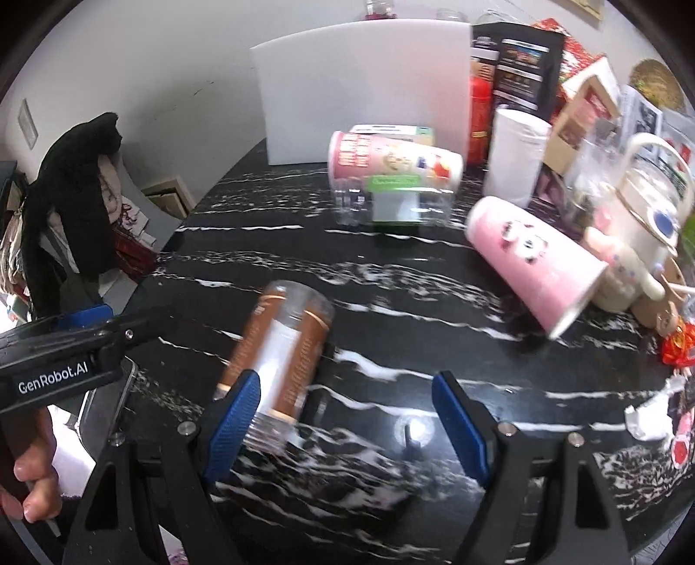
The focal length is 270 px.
| black marble table position in the image | (391,278) |
| the white board range from camera (centimeters) | 30.9 |
| est. distance the pink cup at (534,261) to the spot at (395,267) (centimeters) | 13.9 |
| pixel of the printed paper cup | (391,161) |
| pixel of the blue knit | No blue knit in this image. |
